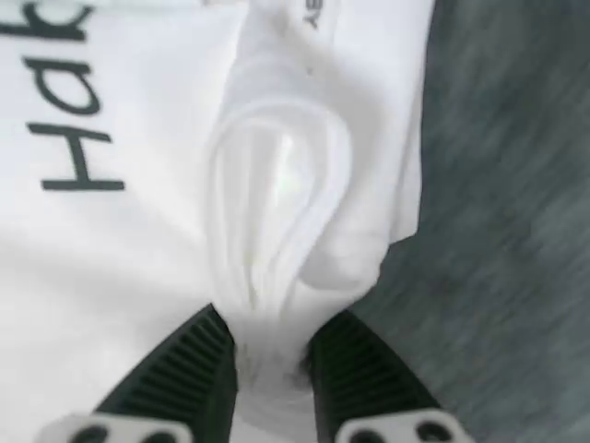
Question: 9 cm: is pixel (x=107, y=368) farther than that from the camera? True or false?
Answer: True

Question: What is the distance between the camera and pixel (x=515, y=148)?
Answer: Roughly 12.5 cm

Question: distance from camera to pixel (x=157, y=177)?
Answer: Roughly 10.8 cm

Question: closer one? pixel (x=119, y=30) / pixel (x=440, y=316)
Answer: Pixel (x=119, y=30)

Question: How far away from the viewer does pixel (x=21, y=236) sit?
Answer: Roughly 10.5 cm

